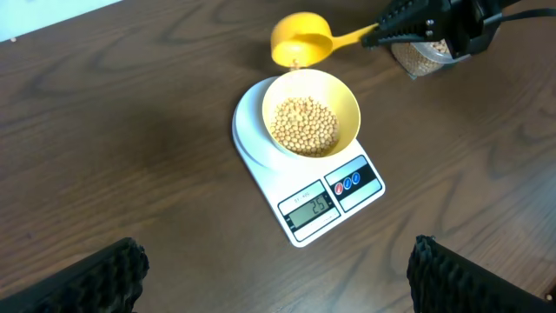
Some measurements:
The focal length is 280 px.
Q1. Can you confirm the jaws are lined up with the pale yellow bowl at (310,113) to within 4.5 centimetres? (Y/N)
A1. N

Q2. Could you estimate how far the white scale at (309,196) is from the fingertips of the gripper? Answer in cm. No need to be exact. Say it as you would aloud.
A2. Twenty-seven centimetres

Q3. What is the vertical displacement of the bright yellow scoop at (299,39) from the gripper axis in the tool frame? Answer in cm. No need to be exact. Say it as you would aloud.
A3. Five centimetres up

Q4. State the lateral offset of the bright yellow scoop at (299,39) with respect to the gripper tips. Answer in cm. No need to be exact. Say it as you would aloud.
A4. Two centimetres right

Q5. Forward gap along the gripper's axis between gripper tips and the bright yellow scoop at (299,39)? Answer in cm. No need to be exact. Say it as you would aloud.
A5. Twenty-three centimetres

